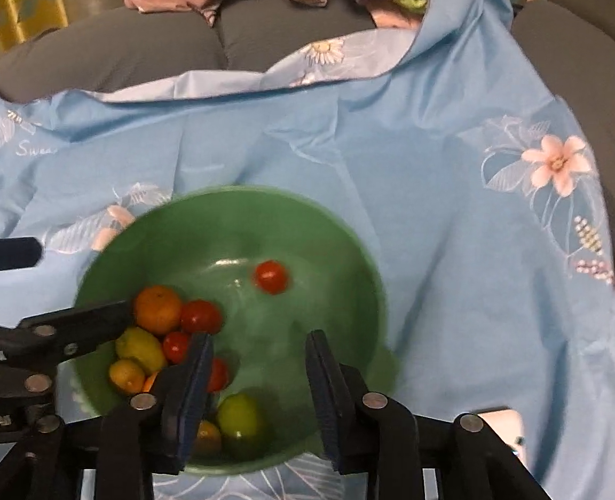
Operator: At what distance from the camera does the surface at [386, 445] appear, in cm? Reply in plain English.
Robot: Estimated at 6.3 centimeters.
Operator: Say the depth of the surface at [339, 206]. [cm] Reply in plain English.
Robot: The depth is 35.2 centimeters.
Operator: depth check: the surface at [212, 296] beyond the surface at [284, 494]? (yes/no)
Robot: Yes.
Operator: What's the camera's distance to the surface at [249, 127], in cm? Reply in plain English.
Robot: Looks like 43.9 centimeters.
